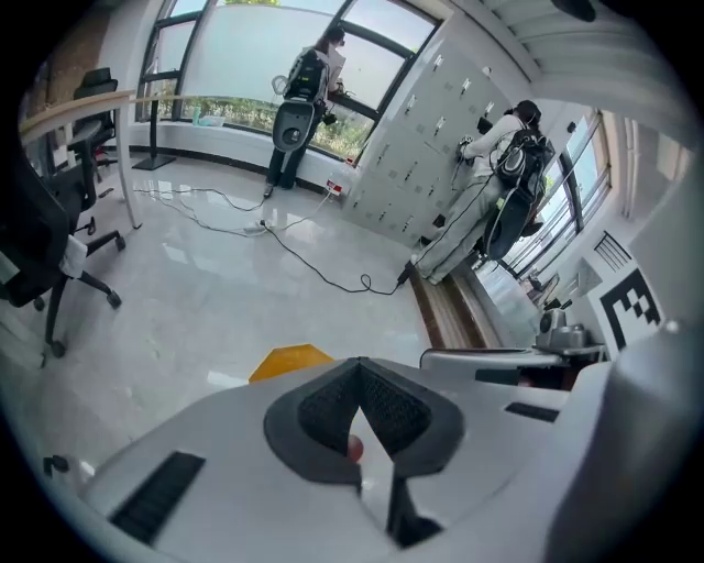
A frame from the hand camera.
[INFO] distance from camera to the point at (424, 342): 1014 millimeters
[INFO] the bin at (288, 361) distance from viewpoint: 401 millimeters
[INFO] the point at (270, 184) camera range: 1481 millimeters
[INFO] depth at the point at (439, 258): 1253 millimeters
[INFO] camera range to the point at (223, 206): 1010 millimeters
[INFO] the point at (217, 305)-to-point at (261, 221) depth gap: 401 millimeters
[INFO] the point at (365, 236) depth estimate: 1627 millimeters
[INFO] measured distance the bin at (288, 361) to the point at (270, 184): 1769 millimeters
